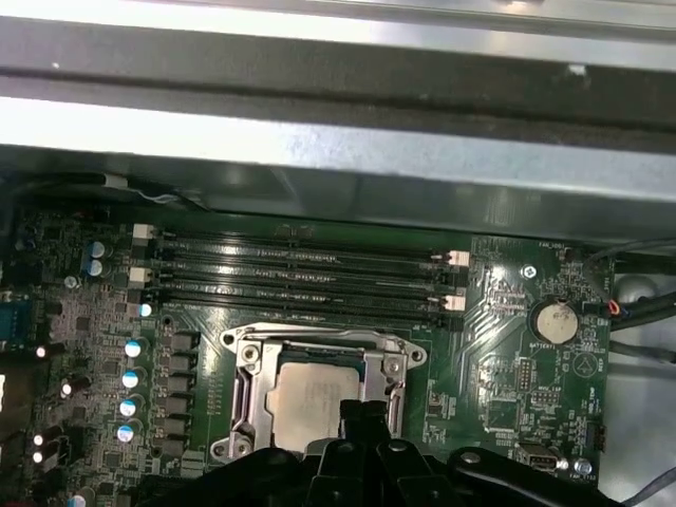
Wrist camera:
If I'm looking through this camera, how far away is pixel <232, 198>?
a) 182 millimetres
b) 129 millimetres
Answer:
a)
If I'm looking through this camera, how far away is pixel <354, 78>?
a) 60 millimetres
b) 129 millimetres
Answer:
a)
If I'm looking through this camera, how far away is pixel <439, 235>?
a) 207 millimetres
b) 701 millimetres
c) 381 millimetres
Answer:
a)
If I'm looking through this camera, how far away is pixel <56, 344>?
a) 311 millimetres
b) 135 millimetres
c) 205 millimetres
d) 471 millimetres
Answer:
c)
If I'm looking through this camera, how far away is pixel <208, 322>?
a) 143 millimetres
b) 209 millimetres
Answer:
b)
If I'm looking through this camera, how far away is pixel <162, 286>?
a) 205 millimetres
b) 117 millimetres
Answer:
a)
